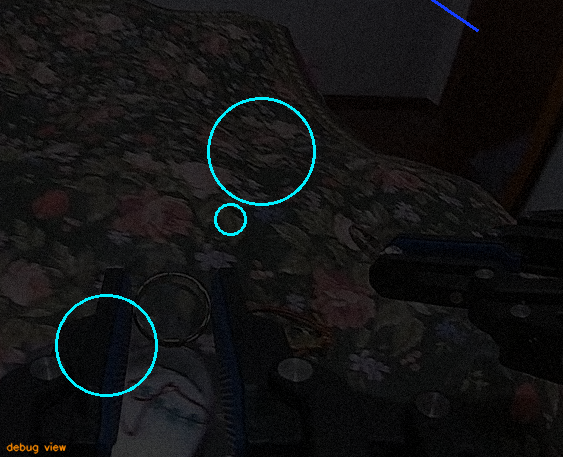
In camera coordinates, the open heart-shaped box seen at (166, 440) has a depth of 0.207 m.
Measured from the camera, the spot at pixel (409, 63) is 2.215 m away.
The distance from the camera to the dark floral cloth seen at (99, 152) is 0.386 m.
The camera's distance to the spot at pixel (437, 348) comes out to 0.303 m.
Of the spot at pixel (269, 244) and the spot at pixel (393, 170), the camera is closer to the spot at pixel (269, 244).
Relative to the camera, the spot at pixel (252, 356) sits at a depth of 0.091 m.
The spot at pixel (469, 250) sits 0.177 m from the camera.
